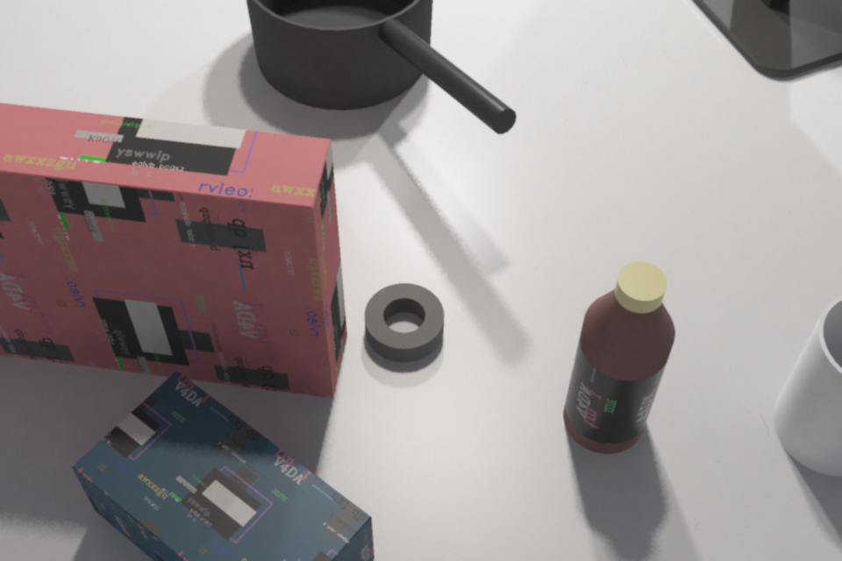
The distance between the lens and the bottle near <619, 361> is 69.2 centimeters.
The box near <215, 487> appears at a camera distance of 69.4 centimeters.
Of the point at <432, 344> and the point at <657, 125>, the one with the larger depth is the point at <657, 125>.
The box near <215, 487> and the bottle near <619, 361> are 26.7 centimeters apart.
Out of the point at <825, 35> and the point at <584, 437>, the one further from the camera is the point at <825, 35>.
